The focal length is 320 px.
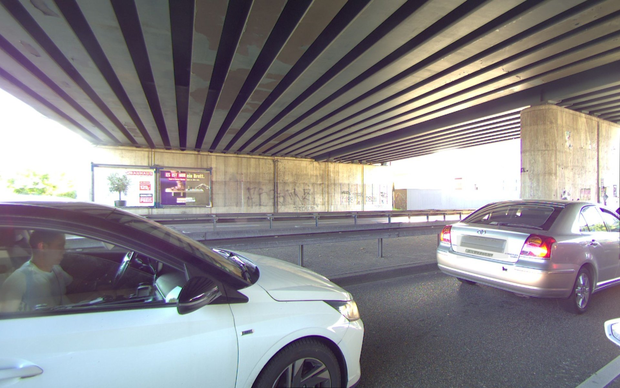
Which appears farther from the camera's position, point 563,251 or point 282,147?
point 282,147

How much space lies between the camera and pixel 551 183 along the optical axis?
12.2 metres

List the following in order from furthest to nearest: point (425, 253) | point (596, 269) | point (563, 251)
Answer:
point (425, 253) → point (596, 269) → point (563, 251)

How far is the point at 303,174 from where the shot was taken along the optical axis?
29035 millimetres

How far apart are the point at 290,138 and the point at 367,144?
6.72m

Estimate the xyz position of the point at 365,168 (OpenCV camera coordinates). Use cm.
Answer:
(551, -277, 3282)

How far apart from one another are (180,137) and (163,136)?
1142mm

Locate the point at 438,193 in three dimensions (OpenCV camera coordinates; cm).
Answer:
(1553, -33, 3927)

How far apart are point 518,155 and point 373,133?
849 centimetres

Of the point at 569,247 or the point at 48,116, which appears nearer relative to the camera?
the point at 569,247

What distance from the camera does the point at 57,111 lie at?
615 inches

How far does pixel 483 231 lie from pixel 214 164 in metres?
23.1

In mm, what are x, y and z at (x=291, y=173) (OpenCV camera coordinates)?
(-1861, -1946, 28451)

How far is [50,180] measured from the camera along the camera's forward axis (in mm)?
42423

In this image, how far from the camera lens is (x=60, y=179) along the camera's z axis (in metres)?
44.2

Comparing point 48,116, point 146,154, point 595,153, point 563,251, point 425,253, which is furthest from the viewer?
point 146,154

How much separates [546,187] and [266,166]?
65.3 ft

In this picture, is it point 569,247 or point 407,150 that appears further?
point 407,150

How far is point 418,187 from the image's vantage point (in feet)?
124

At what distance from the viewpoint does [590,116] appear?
1399cm

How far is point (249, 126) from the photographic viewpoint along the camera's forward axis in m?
17.5

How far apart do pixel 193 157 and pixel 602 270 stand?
943 inches

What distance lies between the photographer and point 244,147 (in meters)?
25.3
